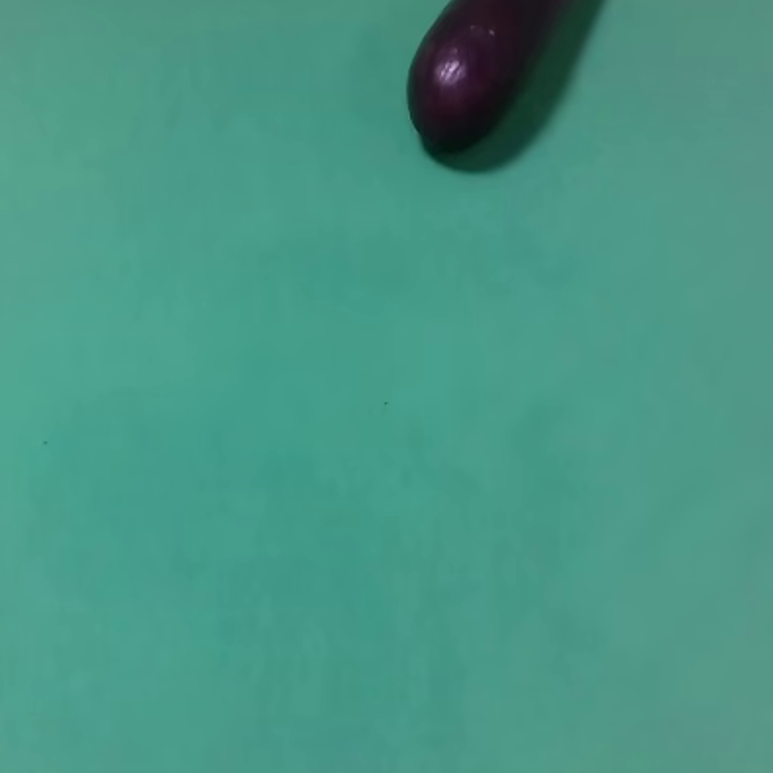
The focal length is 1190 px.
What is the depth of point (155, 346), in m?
0.40
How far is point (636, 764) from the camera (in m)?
0.33
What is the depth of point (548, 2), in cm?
42.1
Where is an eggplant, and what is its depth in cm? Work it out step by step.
Position in the image: (473, 63)
Edges: (450, 4), (536, 59)
Apparent size = sqrt((536 - 450)**2 + (59 - 4)**2) = 102 px
True size ~ 3.5 cm
Distance = focal length * true size / apparent size = 1190 * 3.5 / 102 = 40.8 cm
